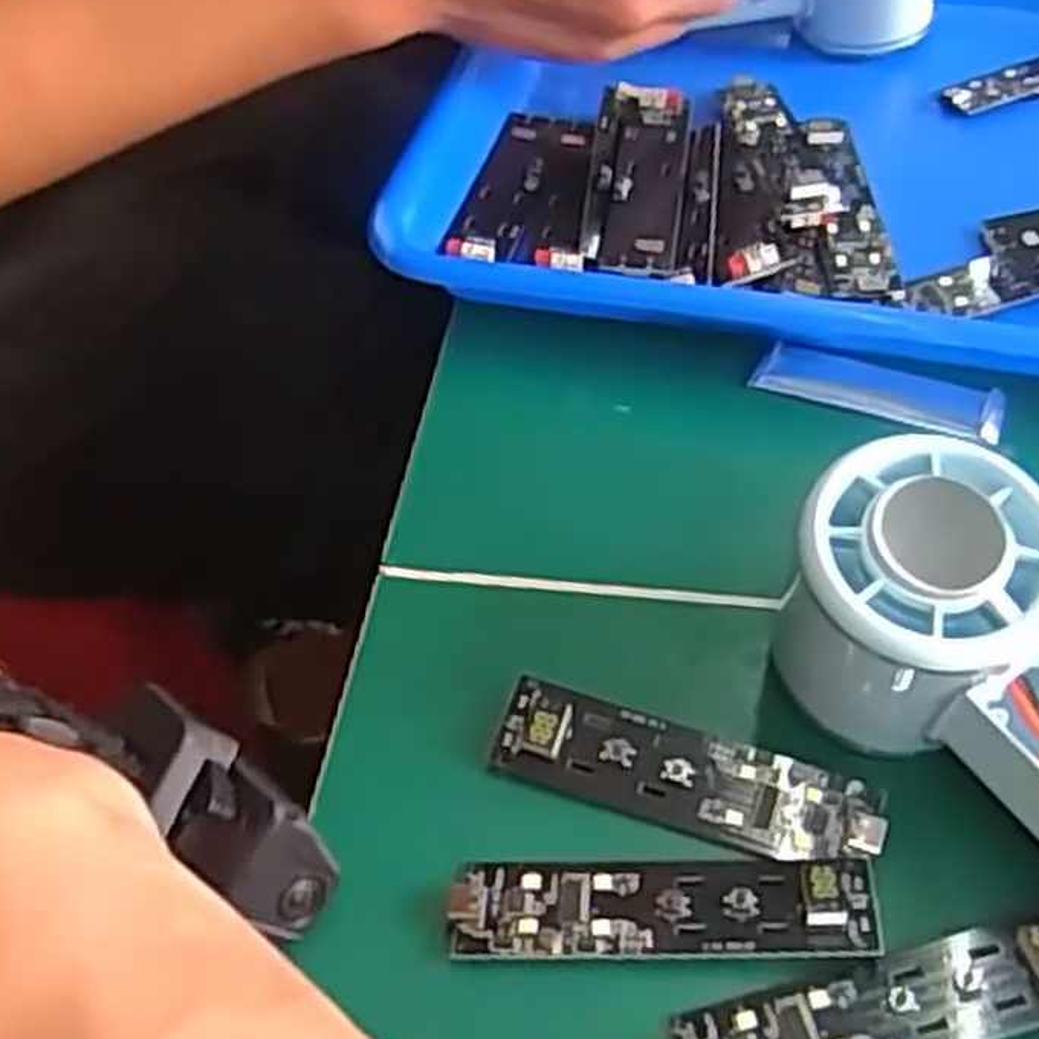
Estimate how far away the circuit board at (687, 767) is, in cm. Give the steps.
Edges: (500, 719), (886, 840)
Physical size ~ 9.5 cm
Apparent size = sqrt((886 - 500)**2 + (840 - 719)**2) = 405 px
Focal length ~ 1220 px
Depth = focal length * physical size / apparent size = 1220 * 9.5 / 405 = 28.6 cm
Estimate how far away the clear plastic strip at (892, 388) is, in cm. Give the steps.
Edges: (757, 364), (1004, 420)
Physical size ~ 7.7 cm
Apparent size = sqrt((1004 - 757)**2 + (420 - 364)**2) = 253 px
Depth = focal length * physical size / apparent size = 1220 * 7.7 / 253 = 37.1 cm
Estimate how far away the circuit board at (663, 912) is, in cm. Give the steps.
Edges: (444, 915), (879, 910)
Physical size ~ 9.5 cm
Apparent size = sqrt((879 - 444)**2 + (915 - 910)**2) = 435 px
Depth = focal length * physical size / apparent size = 1220 * 9.5 / 435 = 26.6 cm
